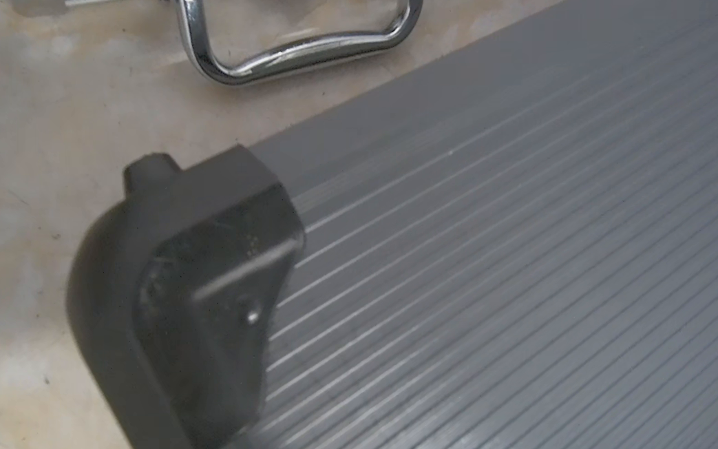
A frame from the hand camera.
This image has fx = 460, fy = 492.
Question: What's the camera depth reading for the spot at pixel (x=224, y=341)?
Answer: It's 8.1 centimetres away.

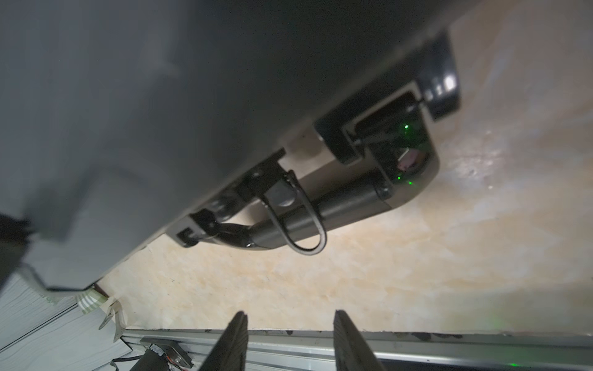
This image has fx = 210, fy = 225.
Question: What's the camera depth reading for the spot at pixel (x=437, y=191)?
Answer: It's 10.4 centimetres away.

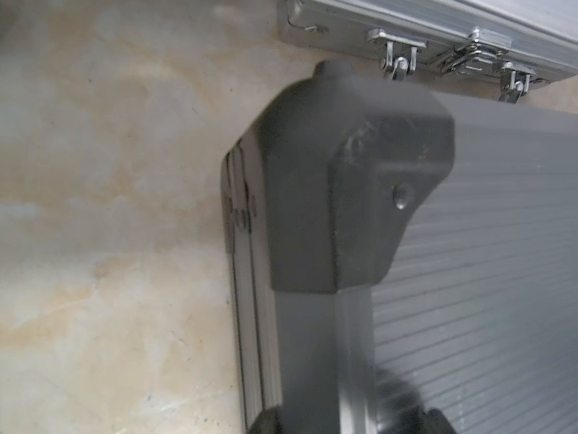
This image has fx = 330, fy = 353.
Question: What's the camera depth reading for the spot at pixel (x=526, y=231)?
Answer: It's 10.6 centimetres away.

